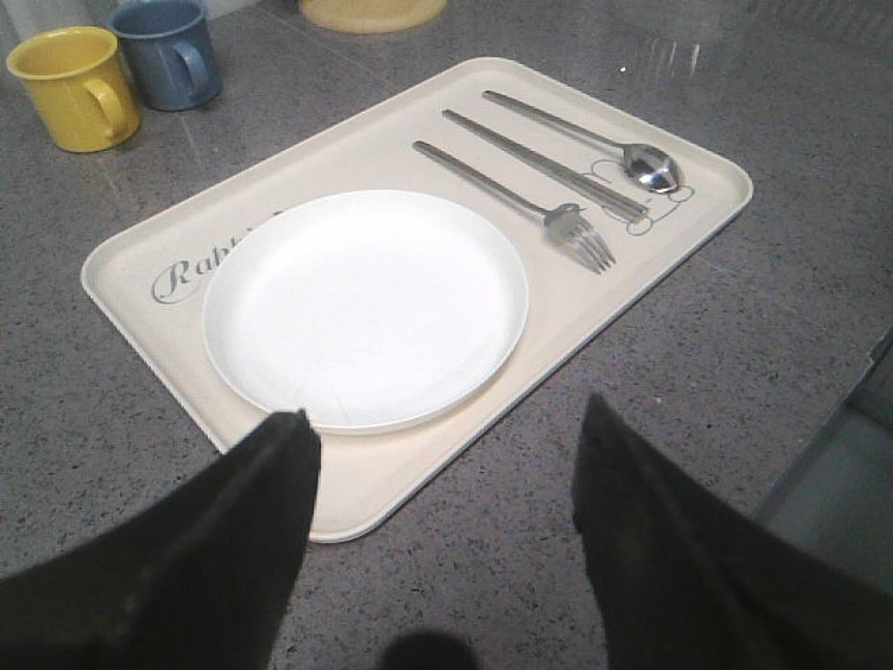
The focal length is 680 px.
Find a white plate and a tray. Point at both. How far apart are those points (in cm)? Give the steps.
White plate: at (367, 307), depth ≈ 40.4 cm
Tray: at (147, 275), depth ≈ 43.0 cm
Gap across the image ≈ 14.2 cm
Depth gap = 43.0 − 40.4 = 2.6 cm
Distance = √(gap across the image² + depth gap²) = √(14.2² + 2.6²) = 14.4 cm
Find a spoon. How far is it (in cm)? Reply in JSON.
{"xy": [649, 166], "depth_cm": 48.2}
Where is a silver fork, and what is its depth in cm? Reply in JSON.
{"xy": [568, 231], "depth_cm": 43.5}
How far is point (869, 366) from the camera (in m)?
0.374
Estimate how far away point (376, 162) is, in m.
0.508
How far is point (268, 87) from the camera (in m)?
0.590
